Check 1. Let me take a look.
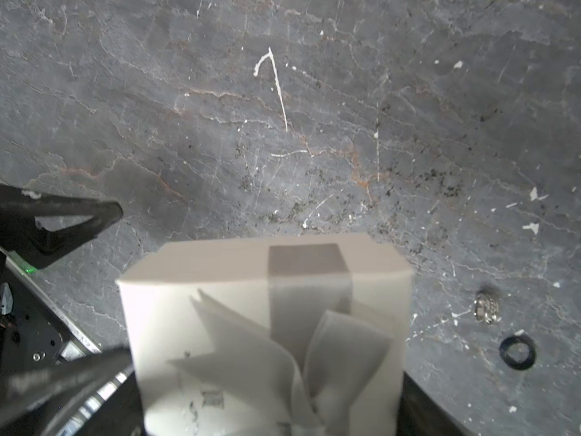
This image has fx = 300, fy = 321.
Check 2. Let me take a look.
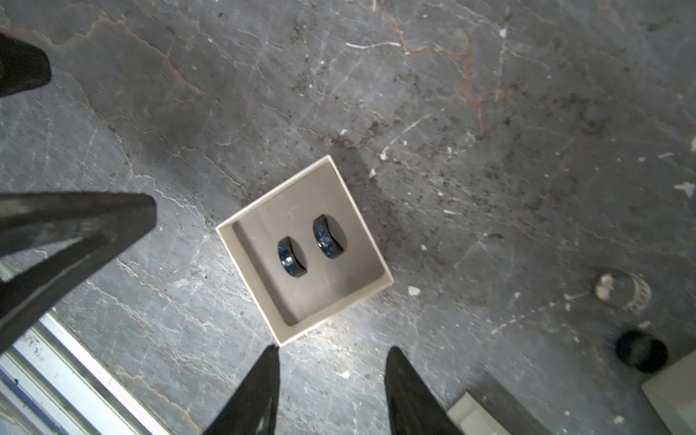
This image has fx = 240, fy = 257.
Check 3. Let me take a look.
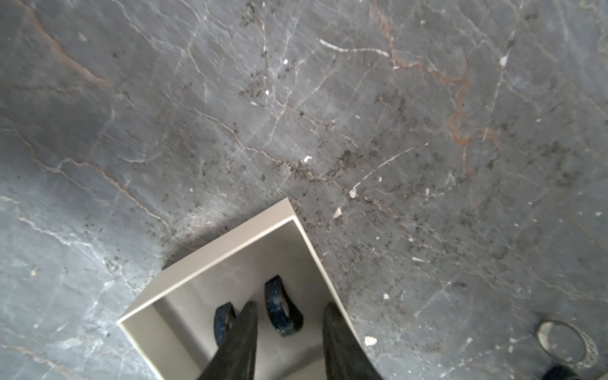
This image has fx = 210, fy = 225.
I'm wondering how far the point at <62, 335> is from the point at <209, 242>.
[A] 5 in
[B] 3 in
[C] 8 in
B
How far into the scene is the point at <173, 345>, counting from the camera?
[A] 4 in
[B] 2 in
A
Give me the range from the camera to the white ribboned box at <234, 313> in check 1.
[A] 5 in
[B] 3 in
B
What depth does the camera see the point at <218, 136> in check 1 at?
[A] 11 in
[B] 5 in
A
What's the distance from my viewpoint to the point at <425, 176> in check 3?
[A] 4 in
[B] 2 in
A
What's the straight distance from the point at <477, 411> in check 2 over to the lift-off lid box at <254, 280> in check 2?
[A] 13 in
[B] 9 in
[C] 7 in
C
